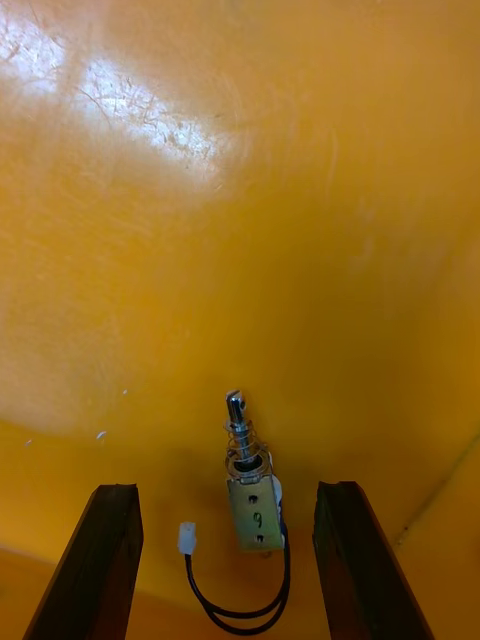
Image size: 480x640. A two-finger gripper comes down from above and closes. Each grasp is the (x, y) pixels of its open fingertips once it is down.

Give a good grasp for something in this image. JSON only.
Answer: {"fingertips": [[193, 466], [312, 456]]}

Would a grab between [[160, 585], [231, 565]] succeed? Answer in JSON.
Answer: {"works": true}

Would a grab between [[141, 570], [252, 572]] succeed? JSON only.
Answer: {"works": true}

